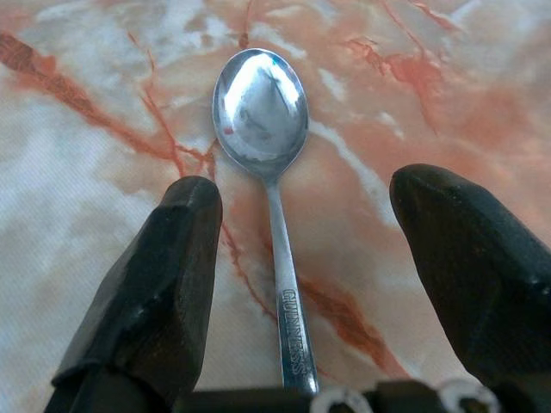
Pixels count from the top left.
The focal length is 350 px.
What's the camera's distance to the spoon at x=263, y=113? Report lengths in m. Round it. Depth: 0.14 m.
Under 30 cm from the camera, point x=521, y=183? yes
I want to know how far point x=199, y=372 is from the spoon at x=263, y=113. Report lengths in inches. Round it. My estimate is 4 in.
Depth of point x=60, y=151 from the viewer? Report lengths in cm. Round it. 15 cm.
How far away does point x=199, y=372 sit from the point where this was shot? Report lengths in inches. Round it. Depth: 3 in.
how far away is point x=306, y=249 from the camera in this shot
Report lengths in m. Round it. The camera is 0.13 m from point x=306, y=249.
